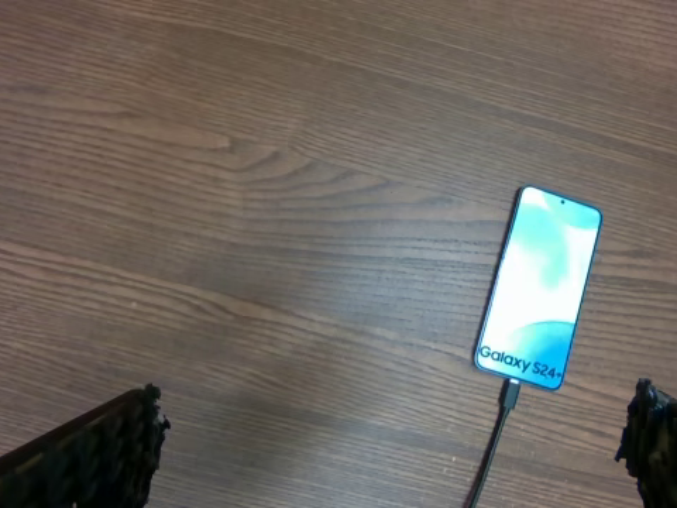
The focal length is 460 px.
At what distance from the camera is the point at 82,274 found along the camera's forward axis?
36.3 centimetres

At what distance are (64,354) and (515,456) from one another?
0.354 m

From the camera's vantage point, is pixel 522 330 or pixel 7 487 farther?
pixel 522 330

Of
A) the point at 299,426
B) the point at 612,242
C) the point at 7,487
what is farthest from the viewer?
the point at 612,242

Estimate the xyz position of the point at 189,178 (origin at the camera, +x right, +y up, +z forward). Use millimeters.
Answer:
(-117, 60, 374)

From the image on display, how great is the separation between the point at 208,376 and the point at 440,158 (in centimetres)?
25.4

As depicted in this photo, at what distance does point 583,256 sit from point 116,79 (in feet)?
1.336

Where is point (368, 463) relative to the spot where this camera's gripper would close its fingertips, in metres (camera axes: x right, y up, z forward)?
(0.016, -0.127, 0.255)

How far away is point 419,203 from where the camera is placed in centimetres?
37.6

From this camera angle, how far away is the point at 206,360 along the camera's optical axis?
14.06 inches

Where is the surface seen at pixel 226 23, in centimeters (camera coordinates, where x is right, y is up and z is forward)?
(-9.3, 19.3, 39.2)

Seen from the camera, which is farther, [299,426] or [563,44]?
[563,44]

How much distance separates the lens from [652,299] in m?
0.371

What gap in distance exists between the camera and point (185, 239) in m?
0.368

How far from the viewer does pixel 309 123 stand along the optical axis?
0.382 meters

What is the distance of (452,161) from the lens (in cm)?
38.1

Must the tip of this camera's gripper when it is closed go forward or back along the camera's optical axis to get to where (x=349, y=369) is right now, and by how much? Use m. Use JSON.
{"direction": "forward", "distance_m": 0.263}

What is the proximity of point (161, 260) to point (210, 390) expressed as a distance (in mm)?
106

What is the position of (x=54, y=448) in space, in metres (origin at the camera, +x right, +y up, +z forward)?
(-0.042, -0.029, 0.072)

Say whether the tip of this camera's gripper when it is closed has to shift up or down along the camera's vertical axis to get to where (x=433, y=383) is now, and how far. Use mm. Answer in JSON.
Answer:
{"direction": "down", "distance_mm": 69}

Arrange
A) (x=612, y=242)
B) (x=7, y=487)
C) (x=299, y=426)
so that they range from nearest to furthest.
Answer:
(x=7, y=487) < (x=299, y=426) < (x=612, y=242)

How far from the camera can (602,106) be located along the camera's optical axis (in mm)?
392

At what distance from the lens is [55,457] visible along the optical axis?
2.79 inches

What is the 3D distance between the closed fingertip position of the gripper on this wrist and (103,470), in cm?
4.9

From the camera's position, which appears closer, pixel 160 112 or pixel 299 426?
pixel 299 426

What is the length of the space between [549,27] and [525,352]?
292 mm

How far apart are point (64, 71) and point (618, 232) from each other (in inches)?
18.82
